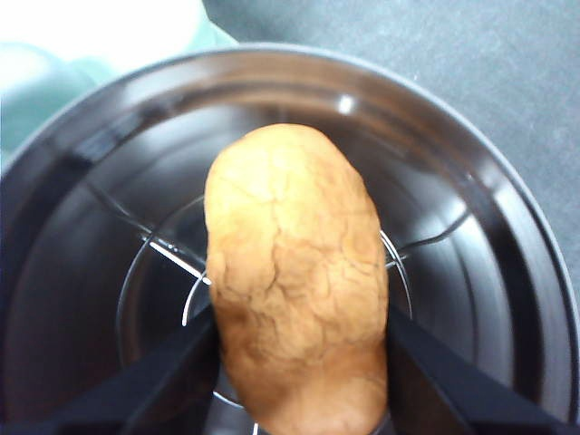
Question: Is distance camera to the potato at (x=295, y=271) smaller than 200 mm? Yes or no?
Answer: Yes

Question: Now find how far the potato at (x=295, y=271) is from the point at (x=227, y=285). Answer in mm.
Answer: 18 mm

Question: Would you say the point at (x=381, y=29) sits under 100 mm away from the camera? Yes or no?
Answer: No

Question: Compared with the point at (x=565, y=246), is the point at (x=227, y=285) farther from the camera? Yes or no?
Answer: No

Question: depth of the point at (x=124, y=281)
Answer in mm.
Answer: 172 mm

